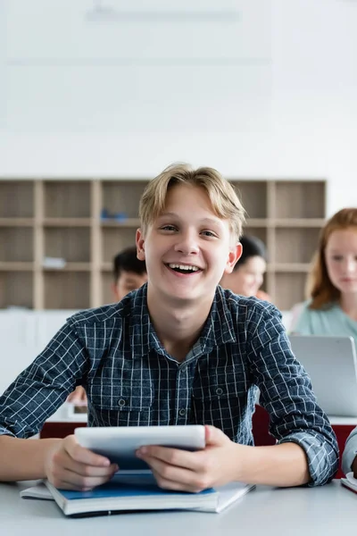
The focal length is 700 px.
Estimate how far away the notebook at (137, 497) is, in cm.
100.9
